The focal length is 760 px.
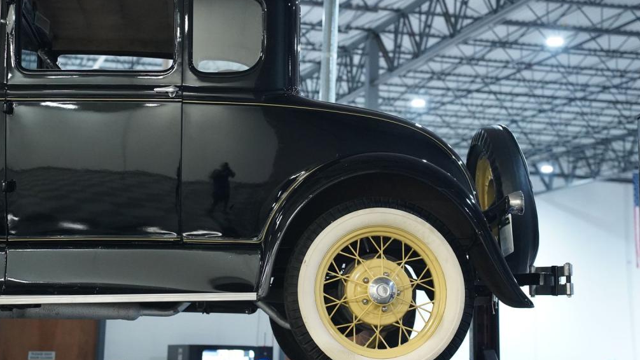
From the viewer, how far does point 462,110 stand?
69.6ft

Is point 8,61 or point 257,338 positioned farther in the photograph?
point 257,338

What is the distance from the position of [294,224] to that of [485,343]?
4.26 feet

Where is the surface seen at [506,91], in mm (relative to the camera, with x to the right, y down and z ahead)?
(4724, -2256, 19492)

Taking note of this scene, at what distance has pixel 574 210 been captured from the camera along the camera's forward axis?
2350 cm

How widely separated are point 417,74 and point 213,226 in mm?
15984

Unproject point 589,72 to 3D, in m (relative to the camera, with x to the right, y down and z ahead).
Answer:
(6.31, -2.53, 18.04)

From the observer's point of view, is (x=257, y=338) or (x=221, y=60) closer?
(x=221, y=60)

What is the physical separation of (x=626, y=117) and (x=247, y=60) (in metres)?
19.6

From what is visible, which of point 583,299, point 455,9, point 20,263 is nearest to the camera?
point 20,263

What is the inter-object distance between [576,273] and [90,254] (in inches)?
850

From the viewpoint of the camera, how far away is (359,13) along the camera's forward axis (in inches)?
564

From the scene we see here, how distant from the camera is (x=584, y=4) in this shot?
14.5 m

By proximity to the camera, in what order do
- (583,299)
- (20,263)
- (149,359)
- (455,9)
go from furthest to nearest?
1. (583,299)
2. (455,9)
3. (149,359)
4. (20,263)

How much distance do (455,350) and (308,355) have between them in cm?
52

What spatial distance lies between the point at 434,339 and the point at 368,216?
1.59 ft

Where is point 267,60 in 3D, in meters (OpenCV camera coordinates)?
(-0.20, -0.46, 2.89)

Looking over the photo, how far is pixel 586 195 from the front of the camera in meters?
23.8

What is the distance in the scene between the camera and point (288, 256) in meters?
2.87

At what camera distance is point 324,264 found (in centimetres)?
269

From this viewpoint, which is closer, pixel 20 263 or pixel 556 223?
pixel 20 263

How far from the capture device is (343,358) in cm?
263

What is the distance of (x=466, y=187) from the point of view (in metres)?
2.91
